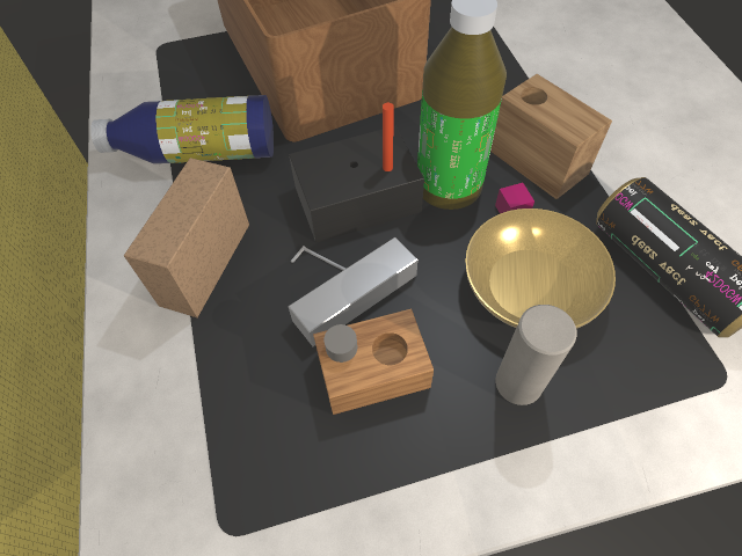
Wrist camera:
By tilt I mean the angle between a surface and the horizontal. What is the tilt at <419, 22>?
90°
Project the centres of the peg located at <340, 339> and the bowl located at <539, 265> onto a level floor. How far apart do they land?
17 centimetres
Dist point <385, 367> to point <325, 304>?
7 centimetres
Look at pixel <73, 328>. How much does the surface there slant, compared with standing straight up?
0°
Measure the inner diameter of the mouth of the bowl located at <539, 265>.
11 centimetres
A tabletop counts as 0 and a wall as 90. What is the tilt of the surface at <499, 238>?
45°
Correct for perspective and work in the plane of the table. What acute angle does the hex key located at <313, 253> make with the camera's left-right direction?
32°
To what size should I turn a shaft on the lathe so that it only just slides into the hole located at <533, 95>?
2 centimetres
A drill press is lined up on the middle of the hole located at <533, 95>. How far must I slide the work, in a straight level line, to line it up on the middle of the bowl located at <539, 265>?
15 centimetres
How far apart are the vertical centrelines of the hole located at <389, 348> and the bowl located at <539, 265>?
14 centimetres
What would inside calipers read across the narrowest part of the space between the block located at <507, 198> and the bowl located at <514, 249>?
1 centimetre
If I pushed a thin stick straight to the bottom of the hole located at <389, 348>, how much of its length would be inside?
1 centimetre
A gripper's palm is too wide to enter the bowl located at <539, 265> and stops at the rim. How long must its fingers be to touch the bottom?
3 centimetres
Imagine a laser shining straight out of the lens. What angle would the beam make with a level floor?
58°
